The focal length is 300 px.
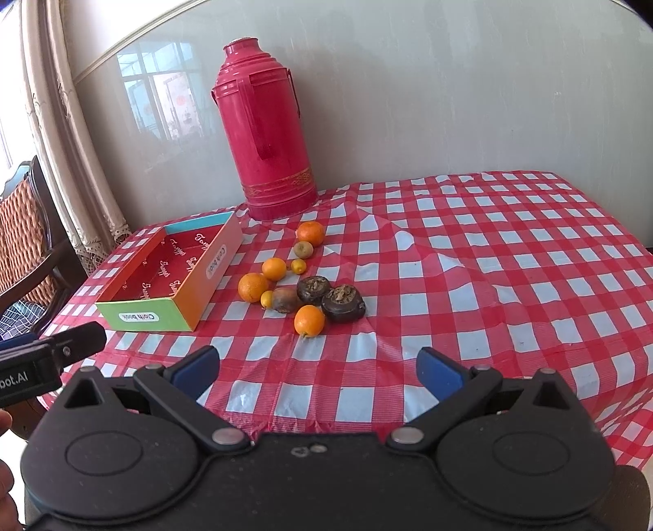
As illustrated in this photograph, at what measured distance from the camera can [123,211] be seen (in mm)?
776

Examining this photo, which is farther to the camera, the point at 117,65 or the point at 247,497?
the point at 117,65

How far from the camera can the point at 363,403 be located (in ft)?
0.758

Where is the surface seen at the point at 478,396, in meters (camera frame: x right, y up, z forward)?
(0.043, -0.032, 0.069)

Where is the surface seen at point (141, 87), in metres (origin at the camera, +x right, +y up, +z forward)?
(-0.446, 0.477, 0.554)

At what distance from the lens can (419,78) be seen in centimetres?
49.3

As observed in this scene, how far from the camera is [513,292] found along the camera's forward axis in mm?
284

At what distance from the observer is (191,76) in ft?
1.772

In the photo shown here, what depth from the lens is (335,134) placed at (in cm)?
59.4

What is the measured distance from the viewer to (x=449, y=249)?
0.374 m

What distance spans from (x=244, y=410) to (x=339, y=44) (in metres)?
0.636

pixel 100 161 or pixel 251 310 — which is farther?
pixel 100 161

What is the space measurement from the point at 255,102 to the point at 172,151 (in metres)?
0.359

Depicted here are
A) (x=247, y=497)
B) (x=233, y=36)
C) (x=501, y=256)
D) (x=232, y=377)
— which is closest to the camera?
(x=247, y=497)

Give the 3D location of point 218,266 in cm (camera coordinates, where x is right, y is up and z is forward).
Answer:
(-14.6, 1.6, 42.3)

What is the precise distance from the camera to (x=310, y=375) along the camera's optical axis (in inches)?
10.44

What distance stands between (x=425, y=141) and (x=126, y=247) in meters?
0.747

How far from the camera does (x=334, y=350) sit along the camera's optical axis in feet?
0.936

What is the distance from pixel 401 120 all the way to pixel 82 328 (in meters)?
0.630

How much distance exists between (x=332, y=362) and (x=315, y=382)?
26 millimetres

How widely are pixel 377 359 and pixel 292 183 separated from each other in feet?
1.249

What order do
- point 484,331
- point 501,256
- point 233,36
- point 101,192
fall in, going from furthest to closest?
1. point 101,192
2. point 233,36
3. point 501,256
4. point 484,331
